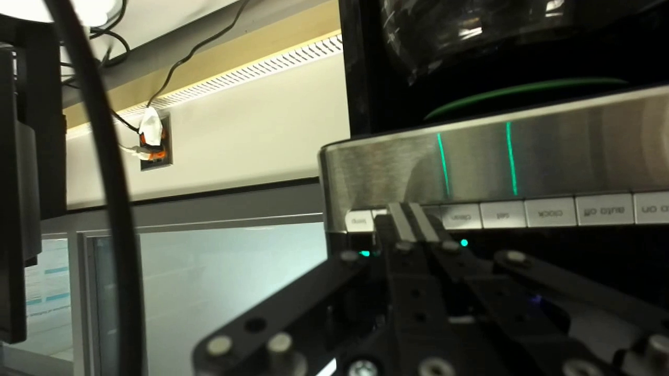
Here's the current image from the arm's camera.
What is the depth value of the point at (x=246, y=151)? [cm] Around 76.5 cm
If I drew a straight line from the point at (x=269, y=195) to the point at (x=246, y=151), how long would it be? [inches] Around 4.3 in
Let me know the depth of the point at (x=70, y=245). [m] Around 1.043 m
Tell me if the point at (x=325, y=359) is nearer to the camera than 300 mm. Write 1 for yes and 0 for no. 1
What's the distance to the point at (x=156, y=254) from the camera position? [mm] Around 1062 mm
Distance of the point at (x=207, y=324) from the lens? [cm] Around 96.8 cm
